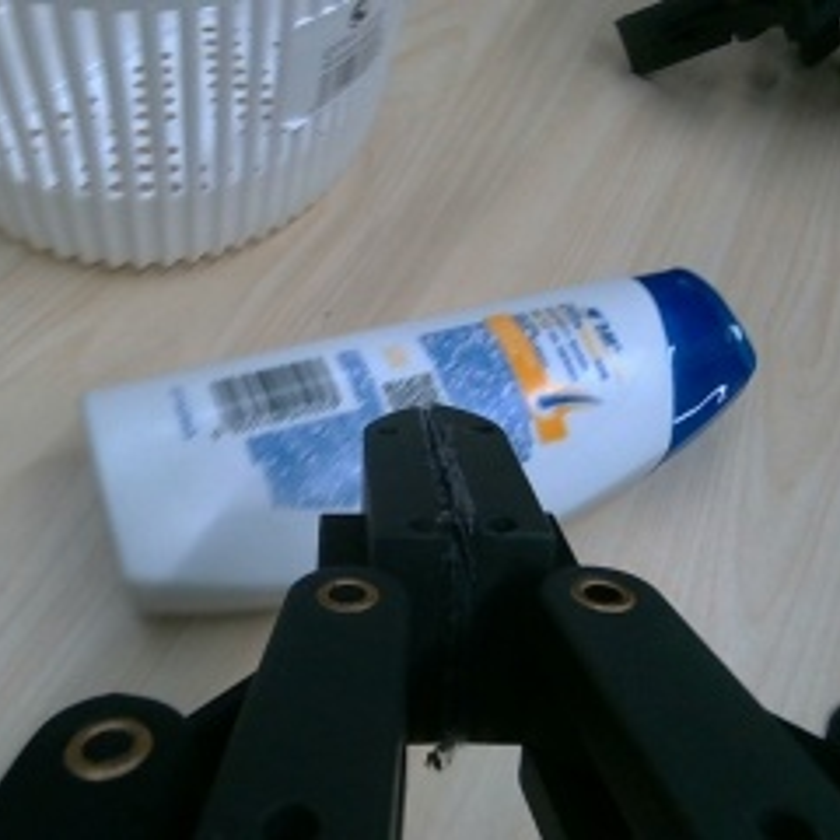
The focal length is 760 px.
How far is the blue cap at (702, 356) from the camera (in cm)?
20.7
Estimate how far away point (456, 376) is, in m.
0.174
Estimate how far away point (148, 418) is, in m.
0.157
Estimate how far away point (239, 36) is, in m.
0.165
